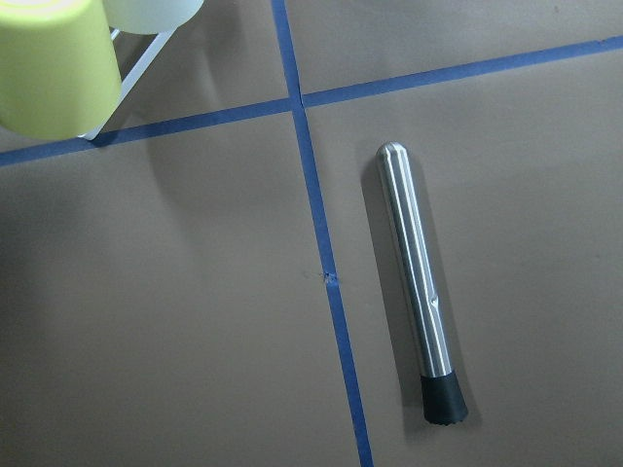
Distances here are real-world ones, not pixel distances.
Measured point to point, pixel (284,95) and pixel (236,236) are 11.1 centimeters apart.
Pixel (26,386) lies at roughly 34.0 centimeters from the camera.
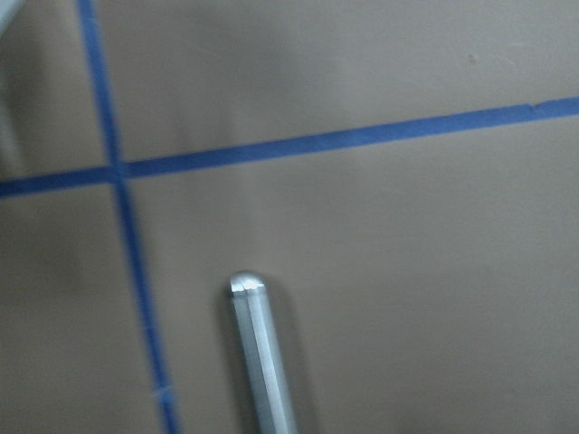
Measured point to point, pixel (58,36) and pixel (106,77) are 3.5 centimeters apart.
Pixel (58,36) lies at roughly 23.6 centimeters from the camera.
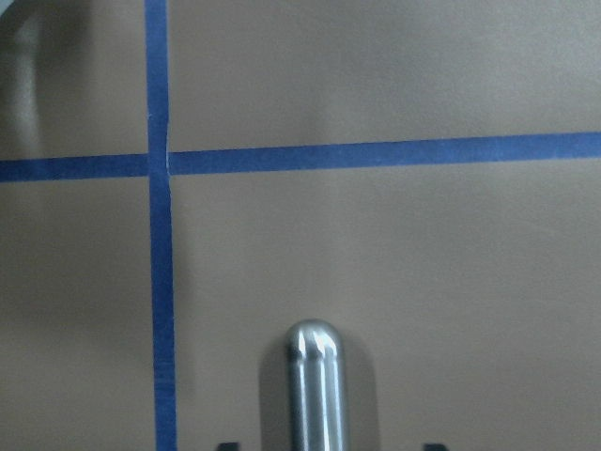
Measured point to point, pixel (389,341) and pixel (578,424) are 7.7 centimeters apart.
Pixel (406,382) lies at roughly 17.4 centimeters from the camera.
